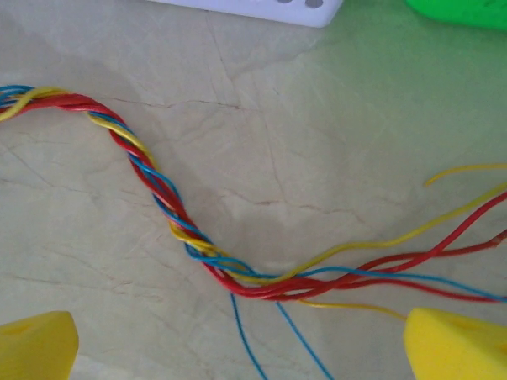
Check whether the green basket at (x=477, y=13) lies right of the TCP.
yes
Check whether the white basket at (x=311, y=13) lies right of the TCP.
yes
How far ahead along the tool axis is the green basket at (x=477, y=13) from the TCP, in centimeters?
About 12.9 centimeters.
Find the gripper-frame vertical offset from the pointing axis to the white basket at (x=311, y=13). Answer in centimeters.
It's 8.6 centimeters up.
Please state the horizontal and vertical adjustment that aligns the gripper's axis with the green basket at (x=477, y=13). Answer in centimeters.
Shift 12.5 centimeters right and 8.6 centimeters up.
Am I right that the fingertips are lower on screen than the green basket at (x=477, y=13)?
Yes.
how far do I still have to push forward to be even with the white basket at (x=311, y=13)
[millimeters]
126 millimeters or so.
